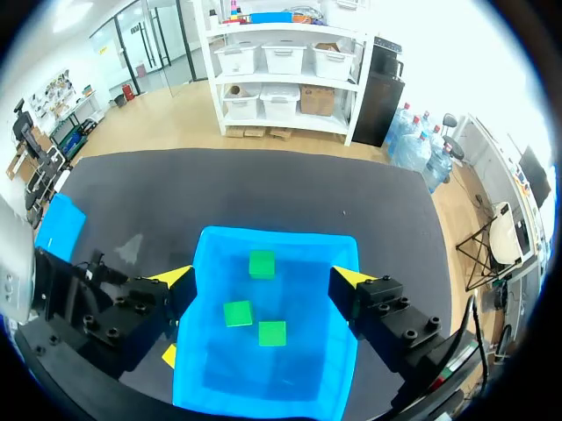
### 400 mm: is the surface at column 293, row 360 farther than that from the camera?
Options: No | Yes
No

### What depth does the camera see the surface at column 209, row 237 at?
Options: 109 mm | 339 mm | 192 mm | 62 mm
192 mm

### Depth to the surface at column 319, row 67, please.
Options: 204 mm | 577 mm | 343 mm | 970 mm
970 mm

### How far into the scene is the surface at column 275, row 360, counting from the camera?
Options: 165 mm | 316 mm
165 mm

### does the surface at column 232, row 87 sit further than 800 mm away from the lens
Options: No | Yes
Yes

